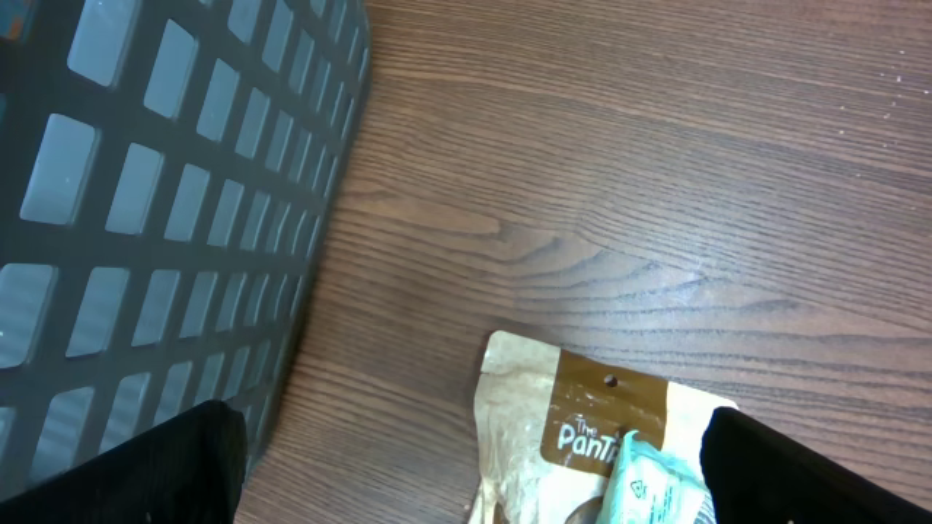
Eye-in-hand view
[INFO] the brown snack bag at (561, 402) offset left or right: right: 2.1in
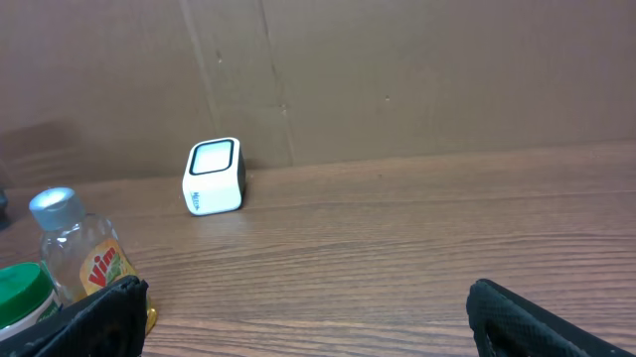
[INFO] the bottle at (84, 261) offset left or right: left: 7.7in
